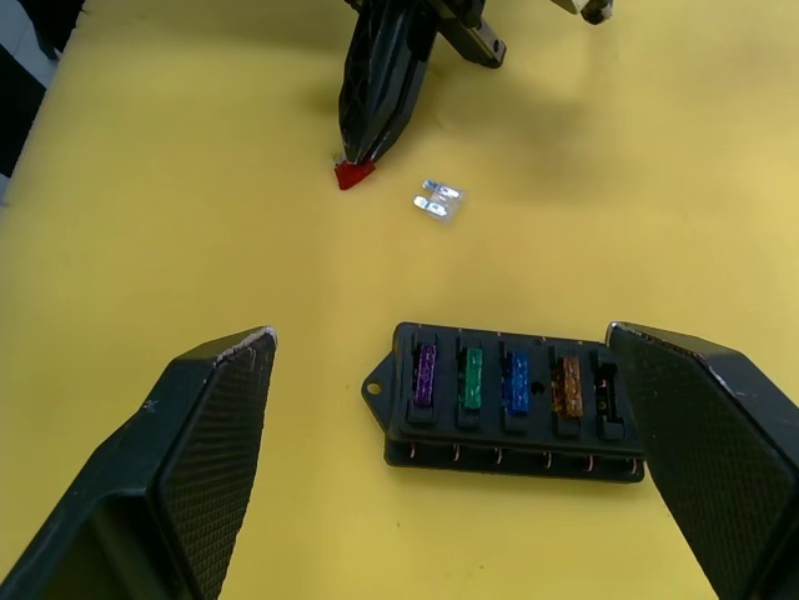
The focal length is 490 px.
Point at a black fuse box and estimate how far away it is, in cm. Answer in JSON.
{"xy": [462, 399], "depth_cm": 16.5}
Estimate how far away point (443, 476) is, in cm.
18.2
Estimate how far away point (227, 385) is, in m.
0.077
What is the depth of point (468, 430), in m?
0.162
